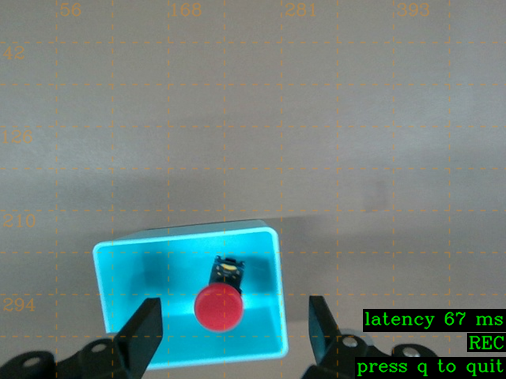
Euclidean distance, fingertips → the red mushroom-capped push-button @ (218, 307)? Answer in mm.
75 mm

